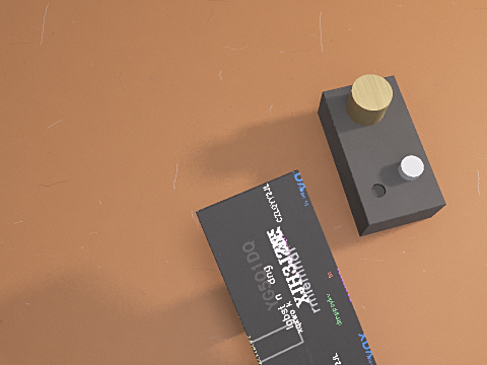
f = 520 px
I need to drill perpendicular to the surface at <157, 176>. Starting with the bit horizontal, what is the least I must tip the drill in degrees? 90°
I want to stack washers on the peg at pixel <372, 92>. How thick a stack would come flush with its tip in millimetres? 24 mm
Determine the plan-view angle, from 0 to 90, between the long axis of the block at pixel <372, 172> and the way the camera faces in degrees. 11°
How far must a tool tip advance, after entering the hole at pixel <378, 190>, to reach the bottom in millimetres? 3 mm
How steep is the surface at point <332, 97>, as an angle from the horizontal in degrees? 1°
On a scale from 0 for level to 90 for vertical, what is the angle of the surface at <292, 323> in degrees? 20°
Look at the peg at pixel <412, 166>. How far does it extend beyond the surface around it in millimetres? 8 mm
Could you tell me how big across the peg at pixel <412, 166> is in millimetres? 16 mm
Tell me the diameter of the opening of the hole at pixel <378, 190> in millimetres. 10 mm
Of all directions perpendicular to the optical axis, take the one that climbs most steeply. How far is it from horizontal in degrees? 20°
